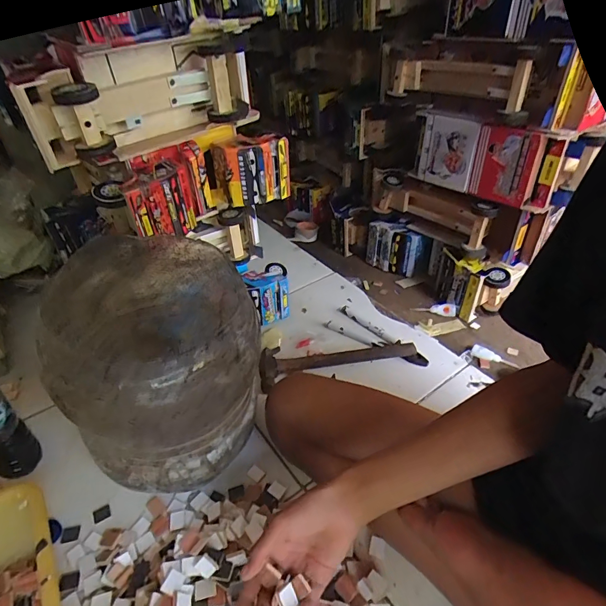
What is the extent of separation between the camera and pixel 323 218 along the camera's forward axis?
56.57 inches

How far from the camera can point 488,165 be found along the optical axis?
0.889 meters

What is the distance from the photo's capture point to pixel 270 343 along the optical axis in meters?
0.820

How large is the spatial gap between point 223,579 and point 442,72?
1.038m

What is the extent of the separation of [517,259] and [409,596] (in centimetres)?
77.4

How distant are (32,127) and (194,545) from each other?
54.7 centimetres

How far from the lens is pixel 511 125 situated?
82.1 centimetres

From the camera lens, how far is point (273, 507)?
0.560 m

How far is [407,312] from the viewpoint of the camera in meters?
1.057

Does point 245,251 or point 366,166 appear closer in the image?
point 245,251

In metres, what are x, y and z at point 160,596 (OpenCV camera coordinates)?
(-0.157, 0.324, 0.442)

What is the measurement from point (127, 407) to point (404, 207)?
0.954 m

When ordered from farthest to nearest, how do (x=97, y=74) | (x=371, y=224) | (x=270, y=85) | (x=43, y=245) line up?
(x=270, y=85) > (x=371, y=224) > (x=43, y=245) > (x=97, y=74)

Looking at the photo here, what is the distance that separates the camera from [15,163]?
2.494 feet

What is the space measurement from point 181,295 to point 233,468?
26.8cm

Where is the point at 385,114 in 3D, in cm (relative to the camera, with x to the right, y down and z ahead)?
(21.8, -49.7, 105.6)

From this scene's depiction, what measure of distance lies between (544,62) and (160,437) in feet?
2.946

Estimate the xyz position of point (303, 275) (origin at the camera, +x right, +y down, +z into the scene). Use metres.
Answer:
(0.001, -0.068, 0.999)

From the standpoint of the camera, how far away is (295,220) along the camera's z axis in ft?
4.849

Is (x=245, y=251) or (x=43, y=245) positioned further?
(x=43, y=245)

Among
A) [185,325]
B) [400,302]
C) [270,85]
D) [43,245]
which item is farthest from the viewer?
[270,85]

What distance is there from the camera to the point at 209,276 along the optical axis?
56.7 cm

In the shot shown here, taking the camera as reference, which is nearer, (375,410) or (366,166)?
(375,410)
